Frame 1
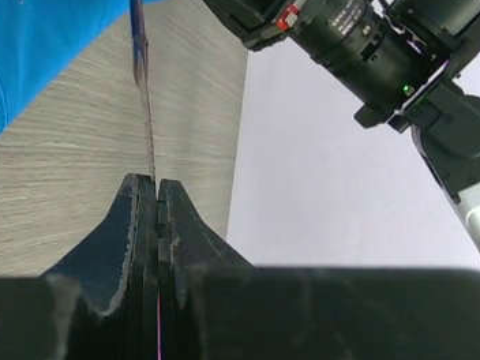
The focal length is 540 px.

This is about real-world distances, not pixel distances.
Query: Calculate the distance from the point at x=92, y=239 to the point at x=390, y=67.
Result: 35.2 cm
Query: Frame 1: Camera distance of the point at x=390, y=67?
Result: 40.8 cm
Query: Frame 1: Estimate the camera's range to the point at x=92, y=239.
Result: 9.9 cm
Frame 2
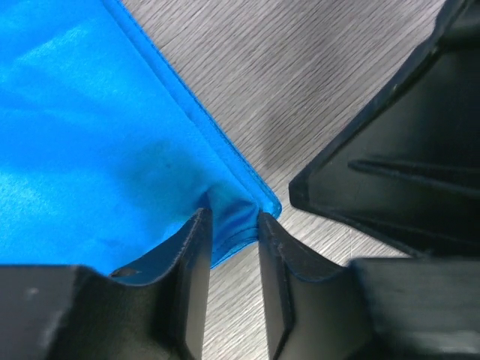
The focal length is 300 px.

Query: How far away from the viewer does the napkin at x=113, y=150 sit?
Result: 14.4 cm
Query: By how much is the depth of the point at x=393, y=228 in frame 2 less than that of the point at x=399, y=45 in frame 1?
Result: 31.2 cm
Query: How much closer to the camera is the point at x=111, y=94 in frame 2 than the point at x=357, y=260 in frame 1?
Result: 66.5 cm
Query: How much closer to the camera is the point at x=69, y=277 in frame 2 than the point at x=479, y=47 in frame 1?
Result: 36.5 cm
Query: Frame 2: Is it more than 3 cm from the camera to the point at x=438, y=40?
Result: yep
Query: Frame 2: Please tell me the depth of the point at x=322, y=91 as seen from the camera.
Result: 15.3 cm
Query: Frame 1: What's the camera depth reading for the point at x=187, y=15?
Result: 49.1 cm
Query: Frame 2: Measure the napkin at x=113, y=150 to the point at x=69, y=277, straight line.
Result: 12.2 cm
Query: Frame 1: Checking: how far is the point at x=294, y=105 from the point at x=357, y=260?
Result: 24.1 cm
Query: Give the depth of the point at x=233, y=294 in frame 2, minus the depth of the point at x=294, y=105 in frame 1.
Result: -64.5 cm
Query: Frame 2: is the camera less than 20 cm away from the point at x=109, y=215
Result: yep
